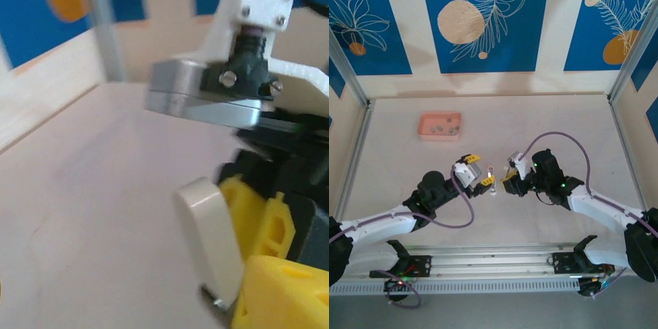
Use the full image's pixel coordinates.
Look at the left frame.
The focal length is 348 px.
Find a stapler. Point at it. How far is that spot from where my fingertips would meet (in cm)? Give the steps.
Where the fingertips would meet: pixel (121, 274), depth: about 9.4 cm
Stapler: pixel (210, 238), depth: about 14.5 cm
Ahead = object depth - fingertip depth = 14.5 - 9.4 = 5.1 cm
Right of the fingertips: about 3.8 cm
Down from the fingertips: about 0.4 cm
Distance = sqrt(ahead^2 + right^2 + down^2) = sqrt(5.1^2 + 3.8^2 + 0.4^2) = 6.4 cm
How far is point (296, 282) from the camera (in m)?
0.073
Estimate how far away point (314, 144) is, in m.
0.147
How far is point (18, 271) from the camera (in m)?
0.395
